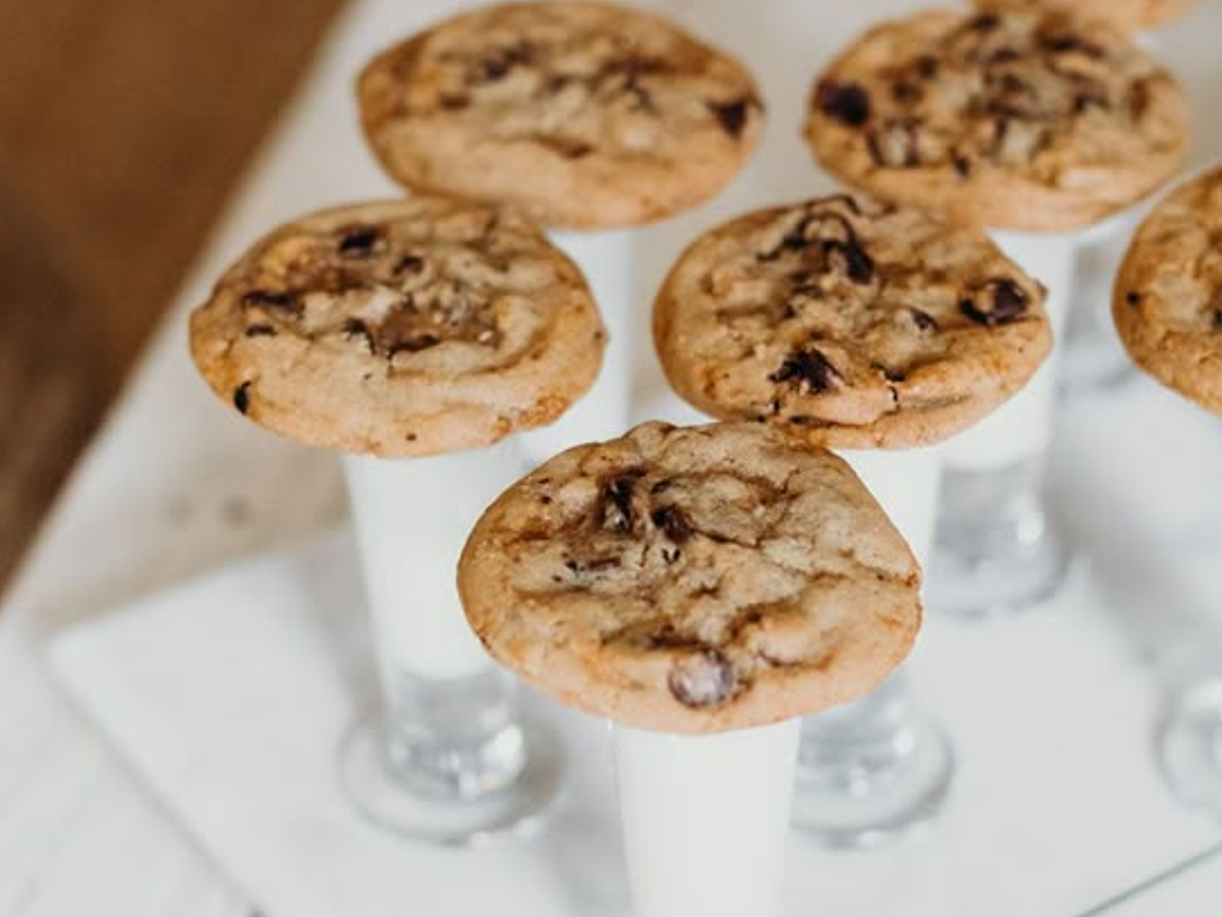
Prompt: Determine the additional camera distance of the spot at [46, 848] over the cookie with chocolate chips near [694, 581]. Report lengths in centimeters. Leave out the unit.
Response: 15.0

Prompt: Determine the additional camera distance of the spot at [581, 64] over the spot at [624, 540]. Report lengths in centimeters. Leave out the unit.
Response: 12.9

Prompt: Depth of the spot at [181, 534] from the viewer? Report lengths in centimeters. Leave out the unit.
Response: 100.8

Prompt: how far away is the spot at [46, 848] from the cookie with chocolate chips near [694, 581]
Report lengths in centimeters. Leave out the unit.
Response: 21.0

